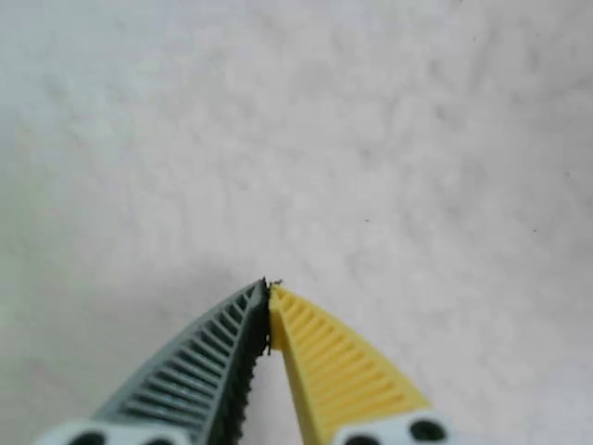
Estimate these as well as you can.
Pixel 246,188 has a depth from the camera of 146 mm.
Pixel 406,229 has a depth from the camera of 139 mm.
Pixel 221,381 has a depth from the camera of 88 mm.
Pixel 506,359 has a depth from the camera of 130 mm.
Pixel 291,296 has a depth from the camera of 118 mm.
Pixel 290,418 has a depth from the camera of 132 mm.
